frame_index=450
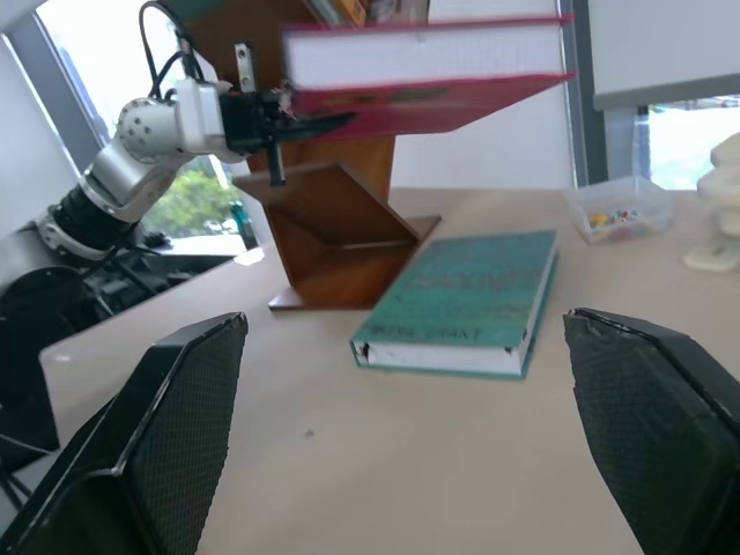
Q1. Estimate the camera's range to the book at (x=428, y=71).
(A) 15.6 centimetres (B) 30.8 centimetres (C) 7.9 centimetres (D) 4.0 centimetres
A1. (B) 30.8 centimetres

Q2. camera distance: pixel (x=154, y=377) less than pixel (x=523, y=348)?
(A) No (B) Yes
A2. (B) Yes

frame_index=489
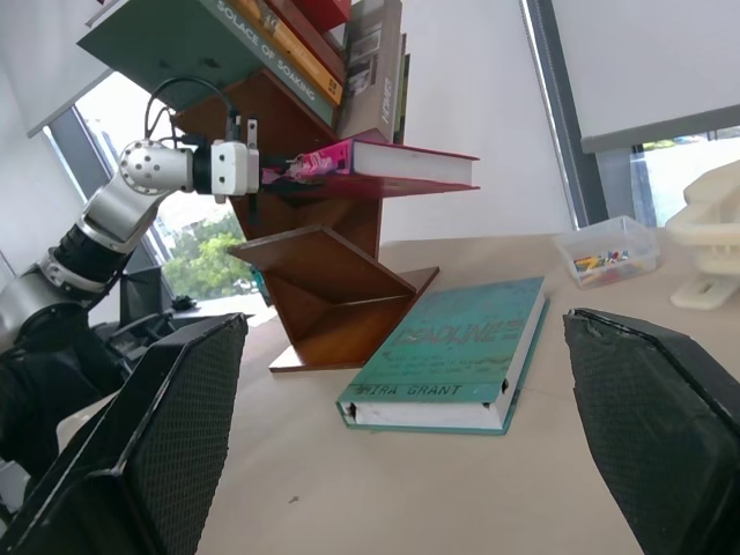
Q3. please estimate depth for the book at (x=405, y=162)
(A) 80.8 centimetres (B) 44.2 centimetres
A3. (B) 44.2 centimetres

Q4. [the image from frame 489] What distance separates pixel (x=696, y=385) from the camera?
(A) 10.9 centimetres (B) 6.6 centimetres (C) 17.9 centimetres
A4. (B) 6.6 centimetres

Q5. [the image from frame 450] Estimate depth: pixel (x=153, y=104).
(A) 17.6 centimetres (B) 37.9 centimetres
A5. (B) 37.9 centimetres

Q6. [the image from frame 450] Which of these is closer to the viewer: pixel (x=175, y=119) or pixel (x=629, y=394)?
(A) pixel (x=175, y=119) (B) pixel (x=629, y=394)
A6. (B) pixel (x=629, y=394)

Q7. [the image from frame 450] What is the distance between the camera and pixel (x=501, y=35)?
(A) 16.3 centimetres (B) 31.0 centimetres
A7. (B) 31.0 centimetres

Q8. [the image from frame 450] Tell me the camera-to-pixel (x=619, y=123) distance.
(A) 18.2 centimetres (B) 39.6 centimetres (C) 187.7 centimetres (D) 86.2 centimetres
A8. (D) 86.2 centimetres

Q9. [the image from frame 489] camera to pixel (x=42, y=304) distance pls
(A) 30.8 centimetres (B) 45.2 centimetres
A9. (B) 45.2 centimetres

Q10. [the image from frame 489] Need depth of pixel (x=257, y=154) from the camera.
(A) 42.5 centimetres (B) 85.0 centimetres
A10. (A) 42.5 centimetres

